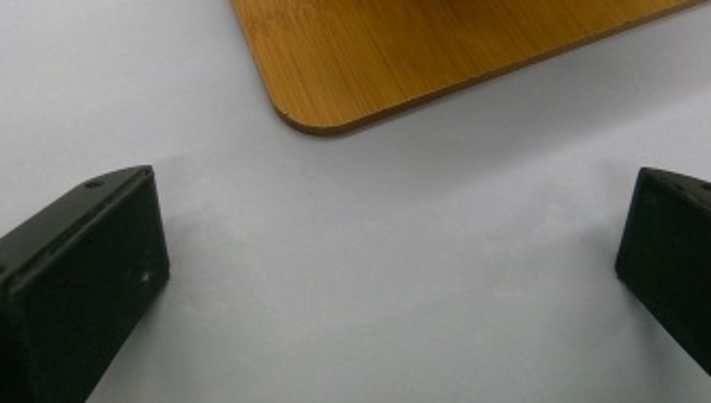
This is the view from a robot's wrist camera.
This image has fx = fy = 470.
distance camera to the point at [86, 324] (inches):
3
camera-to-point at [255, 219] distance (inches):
5
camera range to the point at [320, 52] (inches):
6
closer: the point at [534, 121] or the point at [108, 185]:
point at [108, 185]
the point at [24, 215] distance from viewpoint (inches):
5
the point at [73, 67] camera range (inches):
6
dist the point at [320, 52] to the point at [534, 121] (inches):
3
